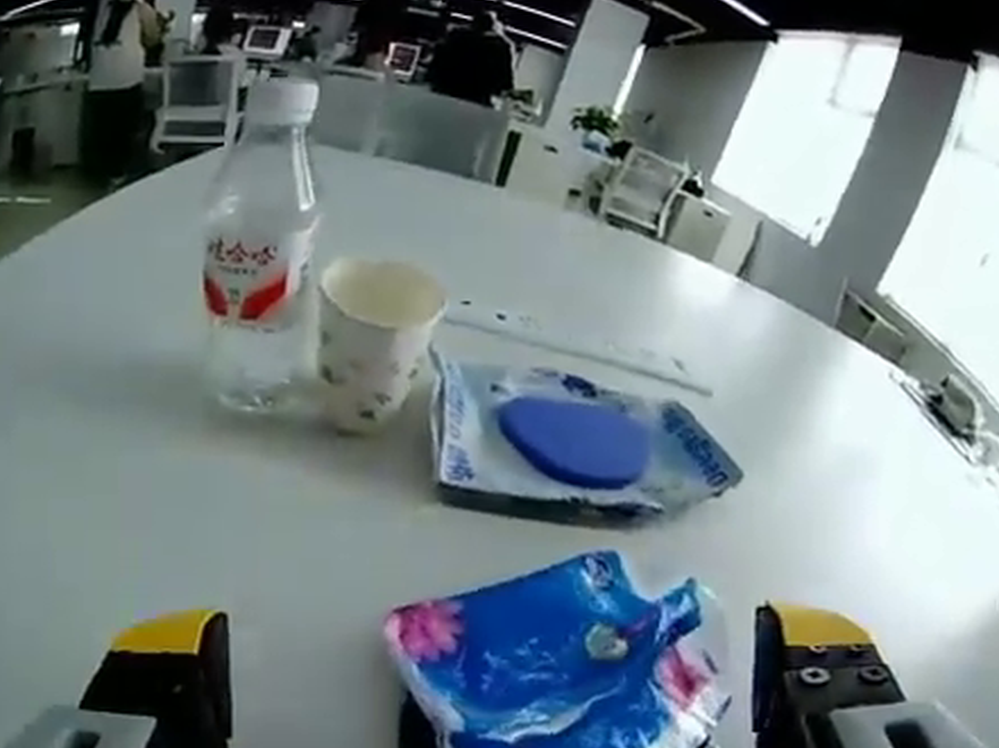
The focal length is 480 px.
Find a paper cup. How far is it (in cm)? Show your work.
Pixel: (379, 307)
Endpoints: (378, 428), (383, 262)
Size in the image = √((383 − 378)² + (428 − 262)²) = 166 px
Actual size ≈ 9.4 cm
Distance from the camera = focal length × actual size / size in the image = 480 × 9.4 / 166 = 27.2 cm
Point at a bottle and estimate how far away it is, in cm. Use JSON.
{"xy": [263, 211], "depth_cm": 17.9}
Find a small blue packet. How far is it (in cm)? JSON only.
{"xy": [481, 468], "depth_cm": 26.2}
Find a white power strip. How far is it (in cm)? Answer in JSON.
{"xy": [494, 320], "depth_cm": 41.5}
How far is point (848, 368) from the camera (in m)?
0.799
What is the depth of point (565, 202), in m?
2.950
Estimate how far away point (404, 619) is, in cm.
16.1
